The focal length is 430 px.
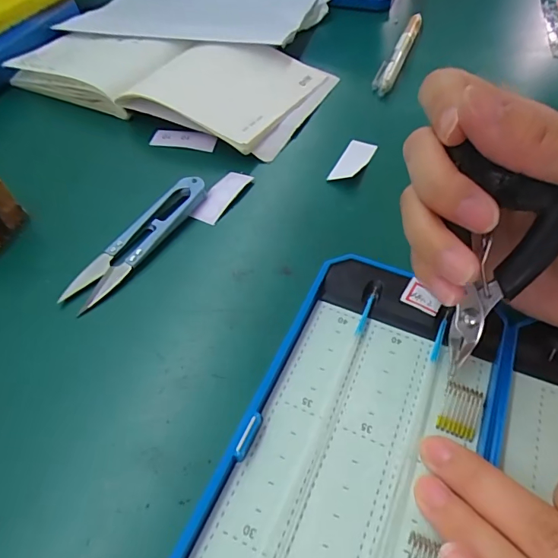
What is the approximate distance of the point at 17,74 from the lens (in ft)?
1.130

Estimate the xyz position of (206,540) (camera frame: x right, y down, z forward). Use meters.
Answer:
(-0.025, 0.090, 0.147)

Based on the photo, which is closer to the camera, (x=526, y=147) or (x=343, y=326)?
(x=526, y=147)

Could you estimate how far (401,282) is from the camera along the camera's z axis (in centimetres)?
20.7

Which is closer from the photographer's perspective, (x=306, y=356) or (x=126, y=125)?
(x=306, y=356)

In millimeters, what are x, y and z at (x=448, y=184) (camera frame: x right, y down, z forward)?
(58, -32, 145)

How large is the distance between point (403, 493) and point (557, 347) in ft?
0.312

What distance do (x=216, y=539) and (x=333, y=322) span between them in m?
0.100

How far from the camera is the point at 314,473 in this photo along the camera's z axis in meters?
0.160

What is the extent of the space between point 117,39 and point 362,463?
1.280 ft

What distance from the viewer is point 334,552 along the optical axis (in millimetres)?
144

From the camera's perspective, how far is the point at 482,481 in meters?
0.140

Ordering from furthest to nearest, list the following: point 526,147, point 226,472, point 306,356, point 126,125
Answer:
point 126,125 > point 306,356 > point 226,472 > point 526,147

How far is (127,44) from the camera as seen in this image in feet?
1.205

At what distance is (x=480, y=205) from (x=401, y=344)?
2.94 inches

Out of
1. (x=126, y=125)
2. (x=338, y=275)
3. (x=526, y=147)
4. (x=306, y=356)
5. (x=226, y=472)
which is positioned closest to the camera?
(x=526, y=147)

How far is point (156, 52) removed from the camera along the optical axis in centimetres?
35.7

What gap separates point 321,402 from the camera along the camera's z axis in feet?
0.579

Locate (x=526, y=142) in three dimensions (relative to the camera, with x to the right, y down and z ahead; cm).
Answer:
(7.7, -4.2, 13.2)

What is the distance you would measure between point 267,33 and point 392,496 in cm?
52.1

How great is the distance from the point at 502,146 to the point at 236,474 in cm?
14.7

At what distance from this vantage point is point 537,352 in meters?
0.185

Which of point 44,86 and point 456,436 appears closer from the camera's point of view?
point 456,436
